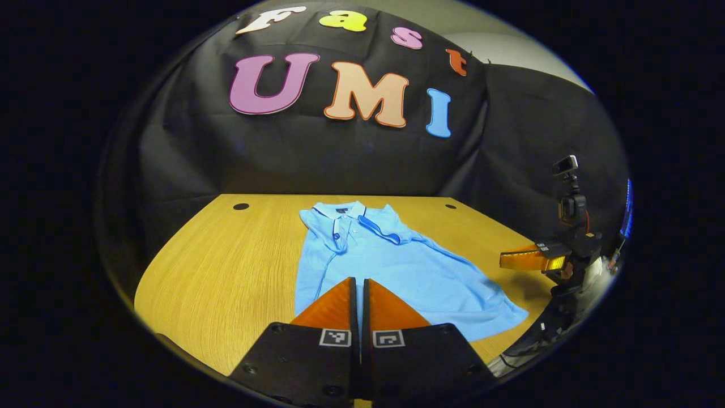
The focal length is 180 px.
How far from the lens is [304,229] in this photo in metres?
0.411

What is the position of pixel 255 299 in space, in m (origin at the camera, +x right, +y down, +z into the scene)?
(-0.151, 0.146, 0.192)

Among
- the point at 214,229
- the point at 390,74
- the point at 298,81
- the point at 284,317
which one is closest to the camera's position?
the point at 284,317

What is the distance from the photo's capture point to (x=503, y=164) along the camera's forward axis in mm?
647

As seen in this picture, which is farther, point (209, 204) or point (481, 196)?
point (481, 196)

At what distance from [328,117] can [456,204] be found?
0.643 meters

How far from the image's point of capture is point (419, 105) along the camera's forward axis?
60.8cm

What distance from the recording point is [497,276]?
0.268m

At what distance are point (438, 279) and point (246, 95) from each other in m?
0.789

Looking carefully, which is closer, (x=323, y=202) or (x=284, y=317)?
(x=284, y=317)

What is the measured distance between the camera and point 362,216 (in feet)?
1.454

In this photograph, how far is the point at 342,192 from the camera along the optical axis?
0.701 m

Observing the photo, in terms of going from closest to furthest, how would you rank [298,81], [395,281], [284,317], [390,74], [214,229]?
1. [284,317]
2. [395,281]
3. [214,229]
4. [298,81]
5. [390,74]

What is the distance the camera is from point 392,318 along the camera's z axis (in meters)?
0.086

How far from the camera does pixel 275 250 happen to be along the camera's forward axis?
1.024ft

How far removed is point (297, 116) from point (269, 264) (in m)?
0.528

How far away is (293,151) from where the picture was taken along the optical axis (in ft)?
1.889

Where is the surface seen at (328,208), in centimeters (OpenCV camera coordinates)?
(-9.6, 0.1, 51.5)

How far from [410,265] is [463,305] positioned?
0.434 ft

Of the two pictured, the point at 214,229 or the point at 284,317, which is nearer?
the point at 284,317

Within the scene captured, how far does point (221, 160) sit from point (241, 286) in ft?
1.790

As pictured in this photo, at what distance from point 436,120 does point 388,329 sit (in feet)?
2.705

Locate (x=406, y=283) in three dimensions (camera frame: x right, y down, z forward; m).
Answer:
(0.072, 0.139, 0.267)
